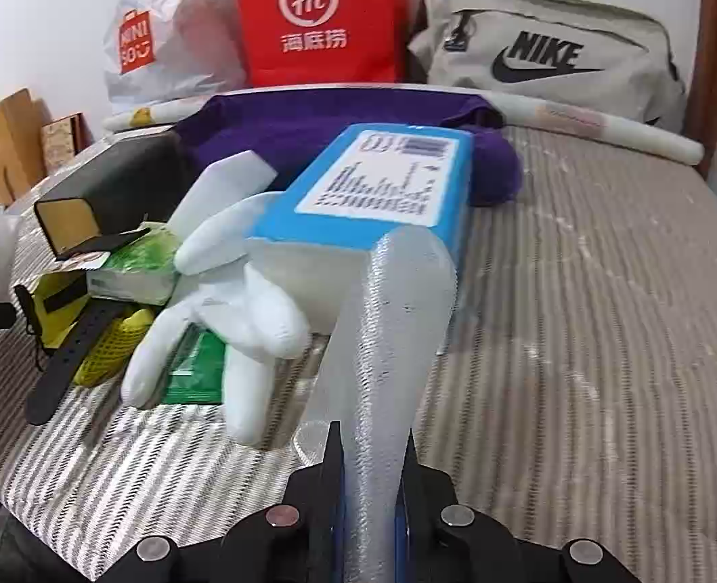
> Given the spot at (161, 257) and the spot at (328, 82), return the one farther from the camera.
(A) the spot at (161, 257)
(B) the spot at (328, 82)
B
> Please tell me the depth of the spot at (485, 323) as seen from the camera.
(A) 44.0 cm
(B) 21.1 cm
(C) 10.1 cm
B
> Find the distance between the spot at (684, 459) and the camera.
(A) 42.0 cm
(B) 24.1 cm
(C) 13.8 cm
(D) 7.9 cm
C
> Determine whether the spot at (13, 346) is positioned at a distance of less than 50 cm from the camera.
(A) No
(B) Yes
B
> Measure the straight-line distance from the spot at (172, 421) to the spot at (684, 459).
(A) 24.4 cm
(B) 15.2 cm
A
